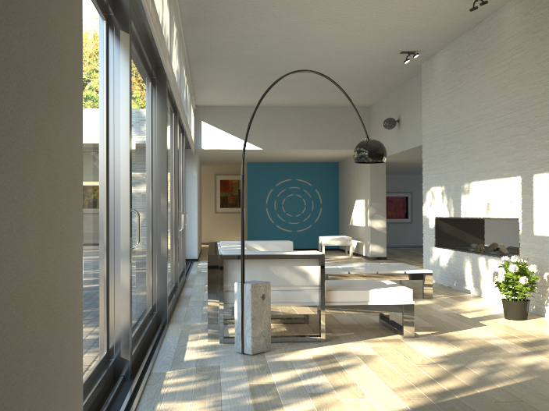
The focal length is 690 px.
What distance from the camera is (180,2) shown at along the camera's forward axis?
688 centimetres

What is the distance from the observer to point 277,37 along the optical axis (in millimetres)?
8274

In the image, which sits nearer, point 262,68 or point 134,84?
point 134,84

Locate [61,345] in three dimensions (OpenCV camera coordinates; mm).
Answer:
(-547, 361, 1768)

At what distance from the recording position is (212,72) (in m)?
10.3

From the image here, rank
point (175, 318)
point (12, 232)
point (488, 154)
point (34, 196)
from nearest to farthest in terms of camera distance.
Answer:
point (12, 232) → point (34, 196) → point (175, 318) → point (488, 154)

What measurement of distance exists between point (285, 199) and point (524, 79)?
10751 millimetres

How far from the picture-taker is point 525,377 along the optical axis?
3996 mm

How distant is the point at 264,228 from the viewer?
17067mm

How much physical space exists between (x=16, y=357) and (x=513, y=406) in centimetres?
272

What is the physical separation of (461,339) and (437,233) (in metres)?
4.29

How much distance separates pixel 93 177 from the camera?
3.53 meters

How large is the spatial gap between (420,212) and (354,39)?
10.8m

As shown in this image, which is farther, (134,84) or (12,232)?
(134,84)

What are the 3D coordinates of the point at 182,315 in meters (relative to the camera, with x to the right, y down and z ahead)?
(-0.85, 1.02, 6.40)

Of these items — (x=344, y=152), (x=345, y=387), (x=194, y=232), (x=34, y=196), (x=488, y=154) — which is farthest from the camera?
(x=344, y=152)

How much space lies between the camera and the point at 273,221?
17090 mm

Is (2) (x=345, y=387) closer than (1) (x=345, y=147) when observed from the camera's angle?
Yes

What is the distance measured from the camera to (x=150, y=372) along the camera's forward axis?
4.10 meters

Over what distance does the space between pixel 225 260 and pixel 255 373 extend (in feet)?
3.90

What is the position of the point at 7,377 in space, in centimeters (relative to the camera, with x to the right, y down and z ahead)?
(-51, 33, 130)

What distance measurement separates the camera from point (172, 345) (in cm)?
493

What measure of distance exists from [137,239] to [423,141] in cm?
653
